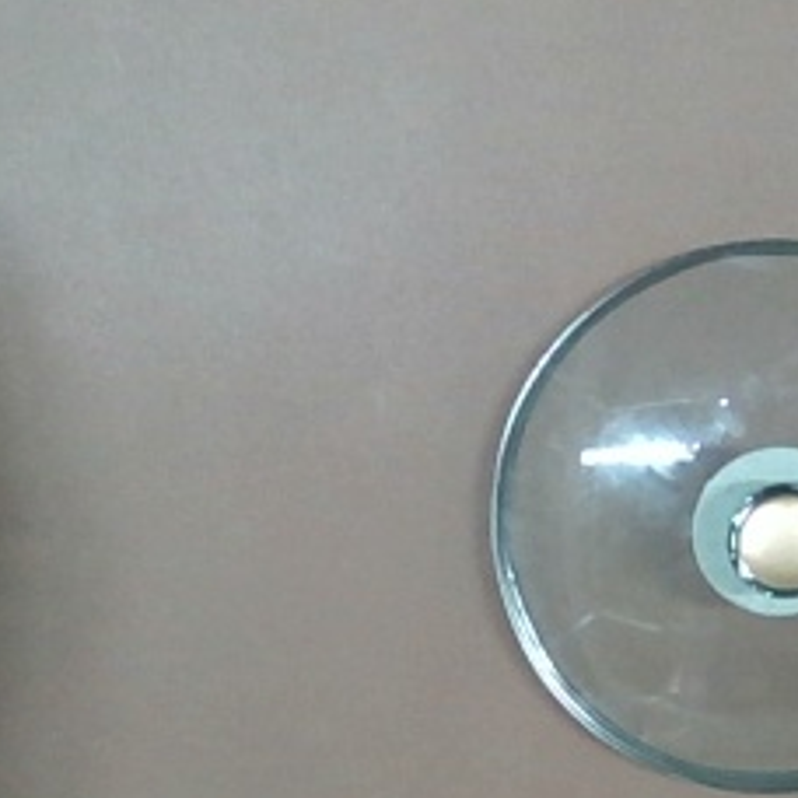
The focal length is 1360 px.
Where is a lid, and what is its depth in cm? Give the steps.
Pixel: (775, 477)
Endpoints: (773, 243), (773, 789)
Size in the image = 789 - 243 = 546 px
Actual size ≈ 23.9 cm
Depth = focal length × actual size / size in the image = 1360 × 23.9 / 546 = 59.5 cm
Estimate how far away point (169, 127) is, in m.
0.578
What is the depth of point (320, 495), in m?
0.598
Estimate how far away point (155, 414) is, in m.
0.597
